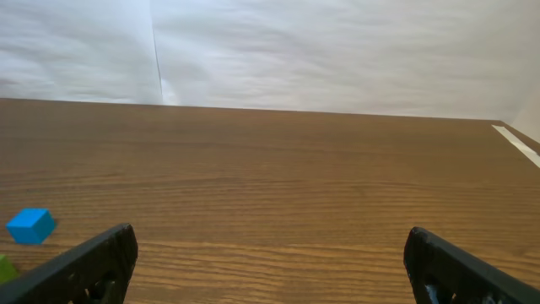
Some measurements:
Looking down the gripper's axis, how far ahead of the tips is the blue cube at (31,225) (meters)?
0.141 meters
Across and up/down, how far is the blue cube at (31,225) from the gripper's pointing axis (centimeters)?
25.3 centimeters to the left, 12.8 centimeters down
